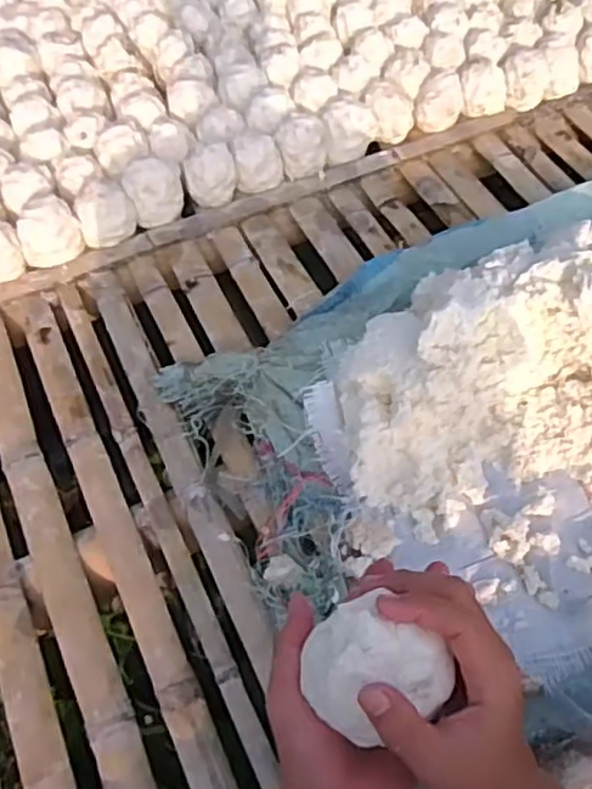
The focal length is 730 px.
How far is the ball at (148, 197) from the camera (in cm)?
113.1
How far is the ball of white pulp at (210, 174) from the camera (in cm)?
115.2
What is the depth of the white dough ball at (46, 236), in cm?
108.8
